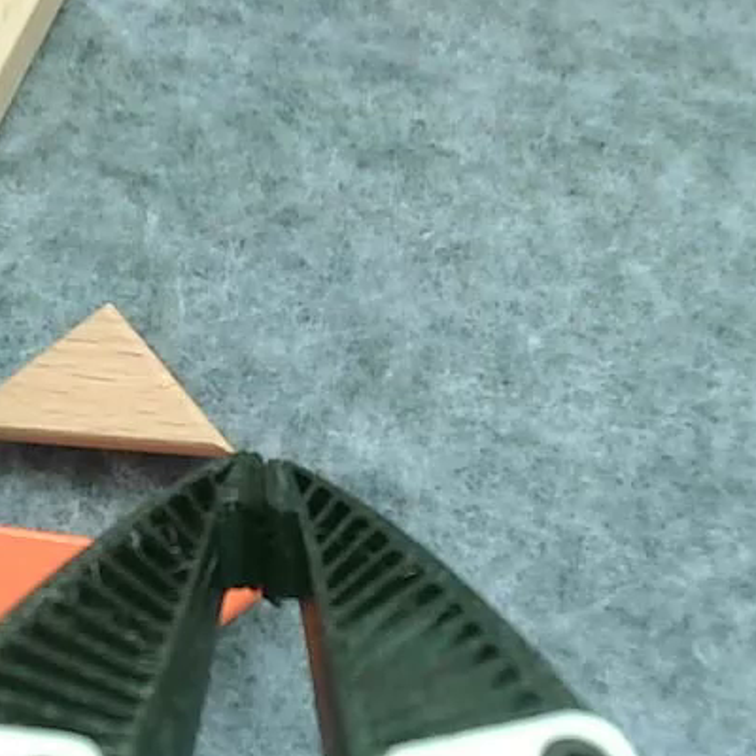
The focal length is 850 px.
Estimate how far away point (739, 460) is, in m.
0.15
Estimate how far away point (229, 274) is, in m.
0.16
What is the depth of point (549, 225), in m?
0.16
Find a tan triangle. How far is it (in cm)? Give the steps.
Position in the image: (95, 390)
Endpoints: (88, 447), (99, 309)
Size in the image = √((99 − 88)² + (447 − 309)²) = 138 px
True size ≈ 2.3 cm
Distance = focal length × true size / size in the image = 850 × 2.3 / 138 = 14.2 cm
